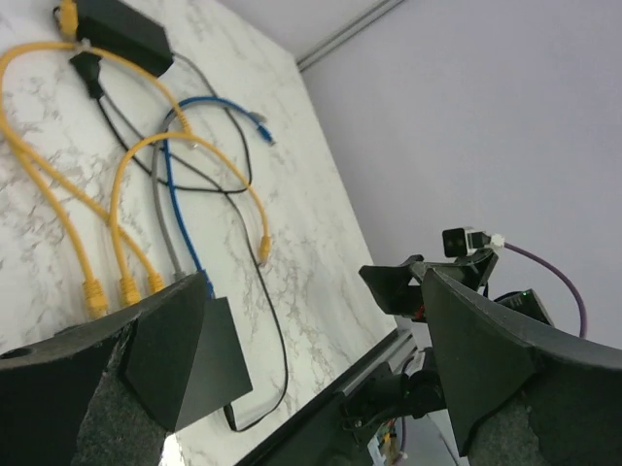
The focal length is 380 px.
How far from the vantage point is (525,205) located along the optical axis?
0.769 meters

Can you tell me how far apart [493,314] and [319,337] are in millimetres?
480

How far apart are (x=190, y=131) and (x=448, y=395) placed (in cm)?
44.3

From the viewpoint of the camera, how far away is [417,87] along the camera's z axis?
2.839 feet

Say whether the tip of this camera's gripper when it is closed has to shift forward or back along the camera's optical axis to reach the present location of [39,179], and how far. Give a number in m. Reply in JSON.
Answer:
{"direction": "forward", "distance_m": 0.152}

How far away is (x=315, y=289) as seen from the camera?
1.984ft

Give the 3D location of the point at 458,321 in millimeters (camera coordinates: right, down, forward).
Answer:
(42, 26, 112)

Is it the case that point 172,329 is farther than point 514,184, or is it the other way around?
point 514,184

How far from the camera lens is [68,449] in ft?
0.233

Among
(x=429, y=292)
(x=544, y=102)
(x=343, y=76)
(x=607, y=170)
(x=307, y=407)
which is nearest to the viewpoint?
(x=429, y=292)

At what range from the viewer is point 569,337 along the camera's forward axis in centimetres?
9.4

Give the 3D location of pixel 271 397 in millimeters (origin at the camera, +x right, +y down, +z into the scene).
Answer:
(-51, 187, 435)

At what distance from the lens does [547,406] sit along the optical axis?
0.225 feet

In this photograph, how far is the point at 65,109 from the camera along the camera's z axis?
351mm

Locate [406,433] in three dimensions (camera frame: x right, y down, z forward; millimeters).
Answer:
(162, 358, 680)

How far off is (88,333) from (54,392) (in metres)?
0.024

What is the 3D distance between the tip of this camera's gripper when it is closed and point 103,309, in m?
0.223

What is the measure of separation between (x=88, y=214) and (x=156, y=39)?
0.239 meters

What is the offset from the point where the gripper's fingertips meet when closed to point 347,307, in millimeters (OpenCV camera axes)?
(57, 111, 529)

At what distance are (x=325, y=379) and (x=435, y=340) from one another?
438 mm

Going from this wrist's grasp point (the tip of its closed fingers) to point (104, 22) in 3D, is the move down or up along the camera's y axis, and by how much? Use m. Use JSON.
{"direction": "up", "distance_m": 0.234}

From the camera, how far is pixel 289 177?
2.232 ft

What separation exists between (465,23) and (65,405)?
95.8 centimetres

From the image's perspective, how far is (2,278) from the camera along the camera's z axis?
0.853ft

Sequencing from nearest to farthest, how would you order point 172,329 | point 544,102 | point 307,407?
point 172,329
point 307,407
point 544,102

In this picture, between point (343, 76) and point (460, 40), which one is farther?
point (343, 76)
